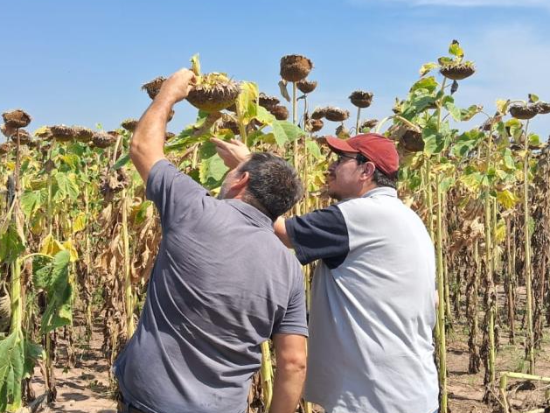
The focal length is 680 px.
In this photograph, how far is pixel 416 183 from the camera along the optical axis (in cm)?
631

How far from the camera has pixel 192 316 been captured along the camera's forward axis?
6.54 feet

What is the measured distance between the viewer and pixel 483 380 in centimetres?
651

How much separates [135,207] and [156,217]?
1.44ft

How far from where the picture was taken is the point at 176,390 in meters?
1.99

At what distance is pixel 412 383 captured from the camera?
7.91 feet

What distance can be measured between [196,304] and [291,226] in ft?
1.78

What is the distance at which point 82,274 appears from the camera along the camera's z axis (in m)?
7.50

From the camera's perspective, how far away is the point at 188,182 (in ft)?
6.76

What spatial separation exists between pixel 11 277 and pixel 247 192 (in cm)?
137

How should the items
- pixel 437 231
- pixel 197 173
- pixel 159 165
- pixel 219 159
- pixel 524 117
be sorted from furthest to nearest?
pixel 524 117 > pixel 437 231 > pixel 197 173 > pixel 219 159 > pixel 159 165

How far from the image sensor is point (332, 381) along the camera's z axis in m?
2.44

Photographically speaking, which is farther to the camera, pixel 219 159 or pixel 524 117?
pixel 524 117

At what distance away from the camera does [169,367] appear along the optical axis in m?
1.99

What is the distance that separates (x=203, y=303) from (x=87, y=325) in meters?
5.66

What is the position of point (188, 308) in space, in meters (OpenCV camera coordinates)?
(-0.25, 0.30, 2.00)

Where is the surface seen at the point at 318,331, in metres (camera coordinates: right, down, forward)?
(0.16, 0.46, 2.51)

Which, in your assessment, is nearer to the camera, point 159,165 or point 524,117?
point 159,165

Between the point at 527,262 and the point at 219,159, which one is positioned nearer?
the point at 219,159

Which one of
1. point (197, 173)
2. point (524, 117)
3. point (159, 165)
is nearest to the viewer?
point (159, 165)

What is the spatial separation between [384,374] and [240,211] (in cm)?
80

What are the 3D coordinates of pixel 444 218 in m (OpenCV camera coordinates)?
(1.69, 0.12, 6.93)

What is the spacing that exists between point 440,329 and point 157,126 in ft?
10.8
